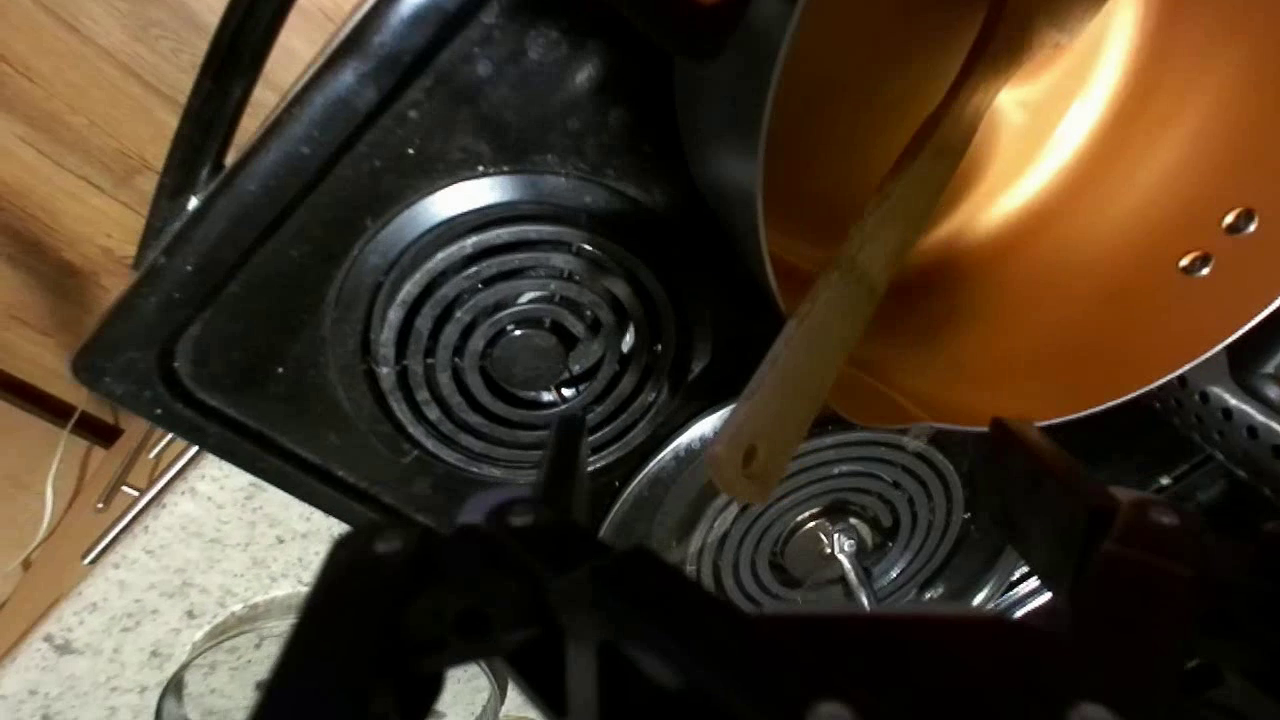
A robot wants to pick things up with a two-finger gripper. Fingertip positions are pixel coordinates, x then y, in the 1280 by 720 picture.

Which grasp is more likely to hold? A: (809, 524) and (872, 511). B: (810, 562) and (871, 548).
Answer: B

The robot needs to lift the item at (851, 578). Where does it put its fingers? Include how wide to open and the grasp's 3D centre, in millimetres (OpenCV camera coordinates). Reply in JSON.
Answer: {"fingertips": [[813, 563], [870, 544]], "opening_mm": 34, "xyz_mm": [114, 112, 428]}

